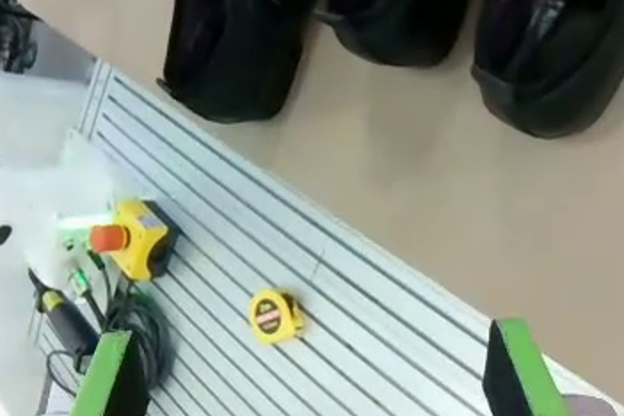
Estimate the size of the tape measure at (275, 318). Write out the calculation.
True size ≈ 5.8 cm
Opposite edges: (264, 290), (284, 339)
Size in pixels = √((284 - 264)² + (339 - 290)²) = 53 px
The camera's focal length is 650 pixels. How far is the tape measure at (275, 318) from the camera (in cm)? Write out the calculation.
Distance = focal length · true size / size in pixels = 650 · 5.8 / 53 = 71.1 cm
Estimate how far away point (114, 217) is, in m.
0.82
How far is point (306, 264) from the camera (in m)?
0.68
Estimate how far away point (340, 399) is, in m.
0.64
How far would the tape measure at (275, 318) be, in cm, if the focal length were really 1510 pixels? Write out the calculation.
Distance = focal length · true size / size in pixels = 1510 · 5.8 / 53 = 165.2 cm
